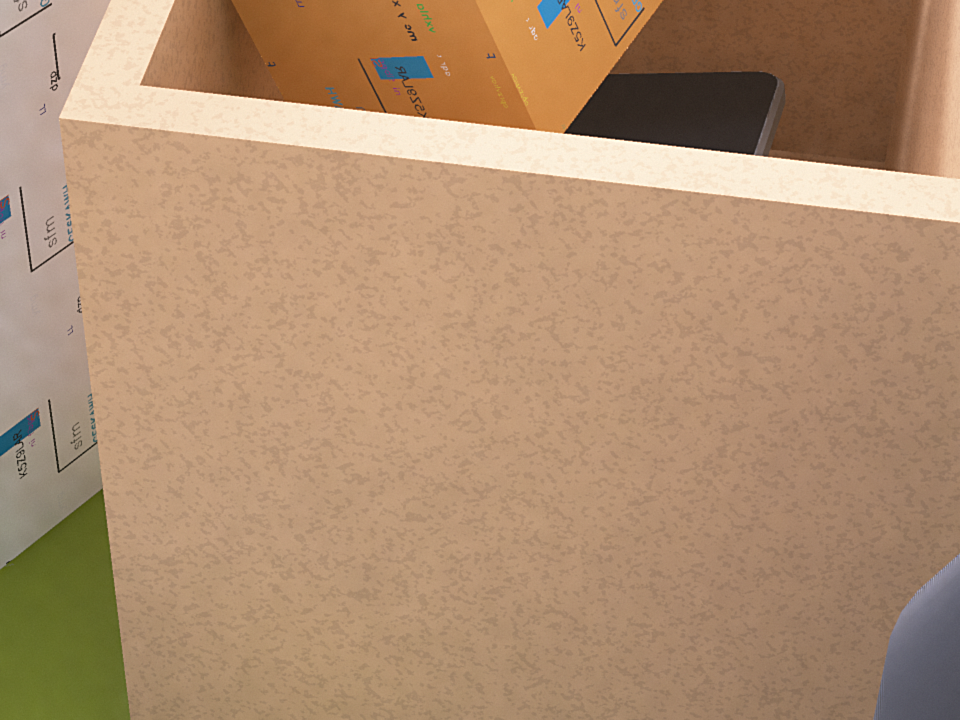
depth at the surface at (399, 502) (inches): 24
farther from viewpoint the surface at (641, 364) vs the surface at (739, 148): surface at (739, 148)
estimated depth of the surface at (779, 339) (inches): 21
the surface at (596, 587) camera distance (inches): 24
the surface at (423, 465) z distance from camera (inches): 23
camera range to the surface at (318, 515) (inches): 24
true distance the surface at (739, 148) to the surface at (399, 502) (inches): 9
